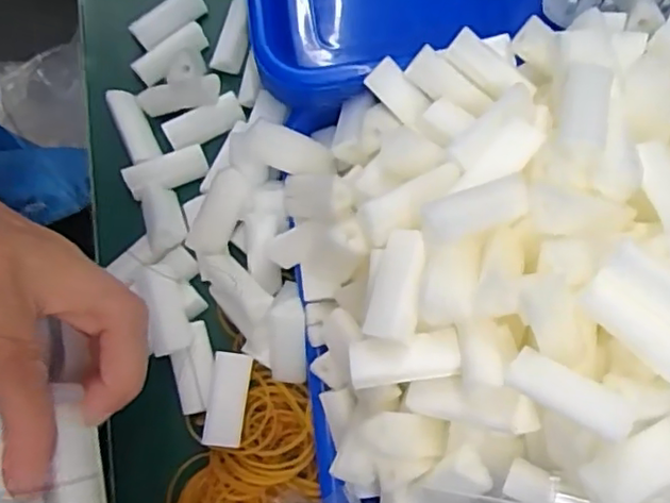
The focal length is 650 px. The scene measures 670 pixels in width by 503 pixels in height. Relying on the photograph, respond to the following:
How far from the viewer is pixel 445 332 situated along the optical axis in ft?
0.887

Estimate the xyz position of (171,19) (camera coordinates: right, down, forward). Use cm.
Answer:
(-9.7, -13.8, 38.9)

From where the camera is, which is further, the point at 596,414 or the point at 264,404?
the point at 264,404

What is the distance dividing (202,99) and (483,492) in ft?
0.819

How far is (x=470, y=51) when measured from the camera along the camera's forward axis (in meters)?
0.301

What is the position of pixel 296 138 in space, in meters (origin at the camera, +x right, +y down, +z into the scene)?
(-0.019, -0.056, 0.321)

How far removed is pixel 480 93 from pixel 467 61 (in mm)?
16

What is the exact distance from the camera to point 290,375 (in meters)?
0.334

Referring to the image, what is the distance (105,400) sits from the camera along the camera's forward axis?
238 mm

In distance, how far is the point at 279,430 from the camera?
336mm

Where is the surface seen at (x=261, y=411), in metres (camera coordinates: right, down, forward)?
(-0.039, 0.083, 0.341)

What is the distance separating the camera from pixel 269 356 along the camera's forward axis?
33.2cm

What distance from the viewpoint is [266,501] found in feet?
1.063

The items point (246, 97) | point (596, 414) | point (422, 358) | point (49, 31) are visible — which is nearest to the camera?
point (596, 414)

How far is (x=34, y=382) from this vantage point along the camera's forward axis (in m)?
0.218

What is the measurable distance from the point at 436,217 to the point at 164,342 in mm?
165

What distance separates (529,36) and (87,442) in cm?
25.7

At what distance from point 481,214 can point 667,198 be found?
0.075m

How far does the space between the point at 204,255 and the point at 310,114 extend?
0.096m

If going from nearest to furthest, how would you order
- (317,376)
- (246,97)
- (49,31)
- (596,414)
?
1. (596,414)
2. (317,376)
3. (246,97)
4. (49,31)

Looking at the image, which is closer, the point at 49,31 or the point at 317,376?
the point at 317,376

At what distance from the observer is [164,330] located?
337mm
